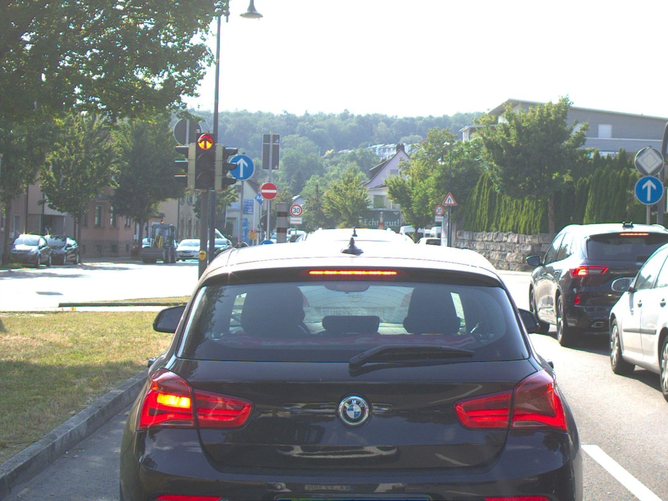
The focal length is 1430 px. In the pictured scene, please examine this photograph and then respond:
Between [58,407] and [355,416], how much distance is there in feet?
21.3

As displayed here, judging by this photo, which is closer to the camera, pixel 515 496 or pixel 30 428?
pixel 515 496

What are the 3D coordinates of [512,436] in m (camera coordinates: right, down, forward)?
(0.62, 0.64, 4.99)

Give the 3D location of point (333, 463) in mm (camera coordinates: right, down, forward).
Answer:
(-1, 720, 4862)

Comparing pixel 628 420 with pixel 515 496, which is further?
pixel 628 420

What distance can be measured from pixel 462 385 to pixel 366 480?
46cm

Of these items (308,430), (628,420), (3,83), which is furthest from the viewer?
(3,83)

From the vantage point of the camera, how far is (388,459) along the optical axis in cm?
485

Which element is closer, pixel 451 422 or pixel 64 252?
pixel 451 422

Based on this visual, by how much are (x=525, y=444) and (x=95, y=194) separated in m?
73.6

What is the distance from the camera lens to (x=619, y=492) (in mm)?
8299

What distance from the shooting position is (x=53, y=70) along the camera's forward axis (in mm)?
15656

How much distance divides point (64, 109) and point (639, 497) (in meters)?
9.87

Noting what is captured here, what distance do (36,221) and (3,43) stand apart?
62803 millimetres

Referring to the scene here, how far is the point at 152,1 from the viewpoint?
16.5 metres

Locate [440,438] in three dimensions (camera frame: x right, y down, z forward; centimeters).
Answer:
(37, 64, 490)

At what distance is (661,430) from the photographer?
36.0 ft

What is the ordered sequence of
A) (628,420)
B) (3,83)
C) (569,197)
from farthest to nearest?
(569,197) → (3,83) → (628,420)

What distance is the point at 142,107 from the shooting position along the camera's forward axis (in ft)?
55.8

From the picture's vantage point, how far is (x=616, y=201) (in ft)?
192

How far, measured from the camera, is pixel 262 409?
16.2ft

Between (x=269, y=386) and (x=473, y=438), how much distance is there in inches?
28.5

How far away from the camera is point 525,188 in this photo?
61.6 metres
